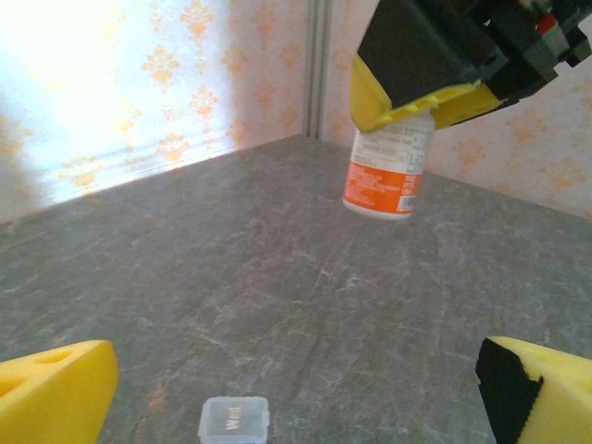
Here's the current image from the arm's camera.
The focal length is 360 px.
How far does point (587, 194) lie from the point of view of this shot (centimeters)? Approximately 54.8 centimeters.
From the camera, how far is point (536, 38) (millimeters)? It's roughly 147 millimeters from the lens.
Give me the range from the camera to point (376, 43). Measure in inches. That's 6.7 inches.
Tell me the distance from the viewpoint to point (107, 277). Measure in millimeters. I'd say 358 millimeters.
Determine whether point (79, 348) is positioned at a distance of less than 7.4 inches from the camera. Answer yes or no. Yes.
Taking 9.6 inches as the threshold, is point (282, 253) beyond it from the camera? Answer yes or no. Yes.
